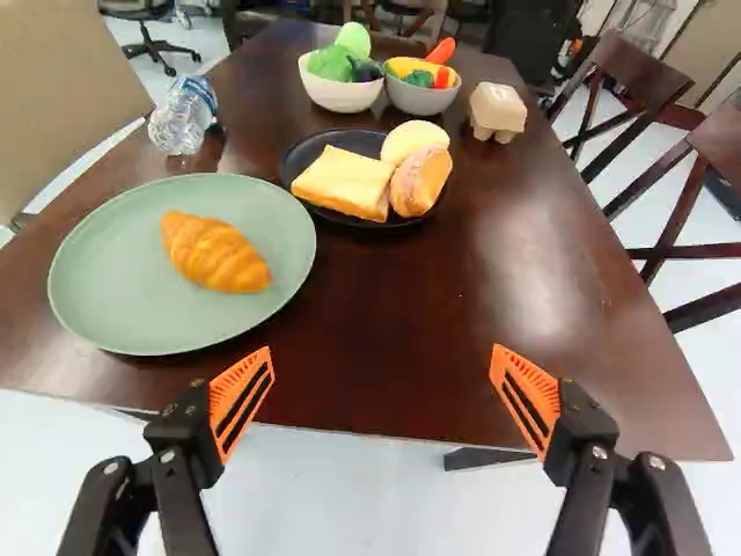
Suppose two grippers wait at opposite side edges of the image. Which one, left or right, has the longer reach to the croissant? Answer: right
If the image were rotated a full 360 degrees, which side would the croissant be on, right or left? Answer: left
